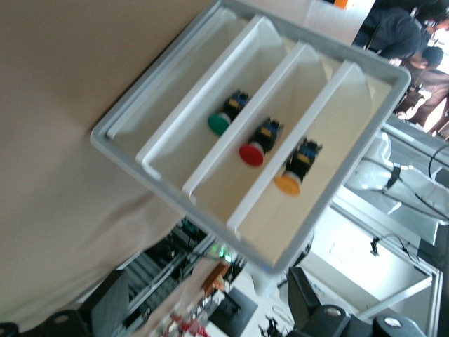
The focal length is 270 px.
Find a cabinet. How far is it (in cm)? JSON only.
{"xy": [126, 143], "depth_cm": 34.9}
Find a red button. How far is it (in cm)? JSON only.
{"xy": [251, 153], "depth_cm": 38.9}
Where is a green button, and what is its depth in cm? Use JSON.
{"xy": [219, 123], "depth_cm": 40.2}
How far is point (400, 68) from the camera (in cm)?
32.4
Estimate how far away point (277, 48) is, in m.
0.38
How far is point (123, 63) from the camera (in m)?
0.33
